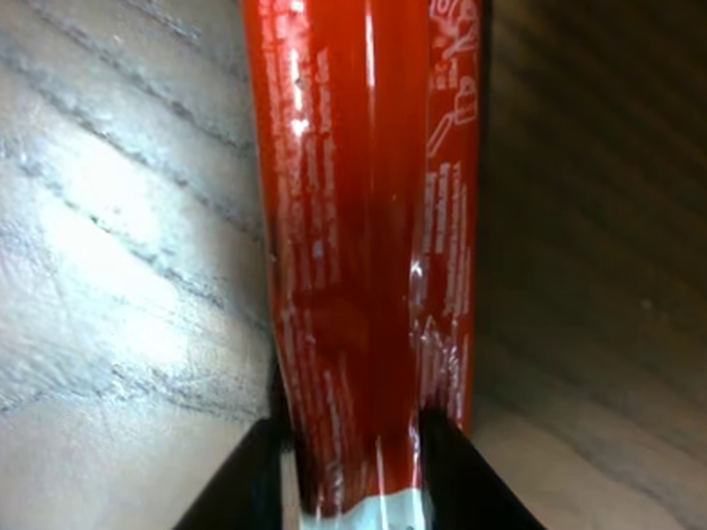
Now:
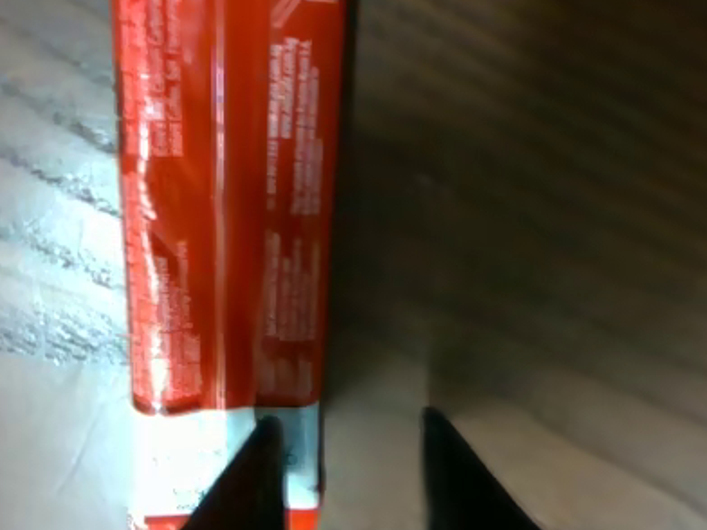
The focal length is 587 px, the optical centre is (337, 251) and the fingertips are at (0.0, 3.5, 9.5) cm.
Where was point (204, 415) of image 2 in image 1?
[368, 502]
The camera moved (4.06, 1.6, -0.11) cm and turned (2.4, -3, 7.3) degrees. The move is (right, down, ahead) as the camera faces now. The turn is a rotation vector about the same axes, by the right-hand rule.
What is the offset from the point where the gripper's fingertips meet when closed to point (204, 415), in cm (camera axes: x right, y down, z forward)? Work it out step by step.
Match in image 1: (368, 502)
Lens distortion: small
Without the rotation = (368, 502) rotated by (-2.4, 3, -7.3) degrees = (434, 525)
Disparity in x = 434 - 204 = 230 px
Pixels from centre = 434 - 337 = 97 px
Depth = (focal length · move right - pixels from centre · move ahead) / disparity = (587 · 4.06 - 97 · (-0.11)) / 230 = (2383.22 - (-10.67)) / 230 = 2393.89 / 230 = 10.4 cm
Right of the camera = (x - centre x) · depth / focal length = (204 - 337) · 10.4 / 587 = -2.4 cm
Down from the camera = (y - centre y) · depth / focal length = (415 - 251) · 10.4 / 587 = 2.9 cm
From the fingertips = (right, down, depth) - fingertips = (-2.4, 2.9, 10.4) - (0.0, 3.5, 9.5) = (-2.4, -0.6, 0.9) cm
Between the fingers? maybe
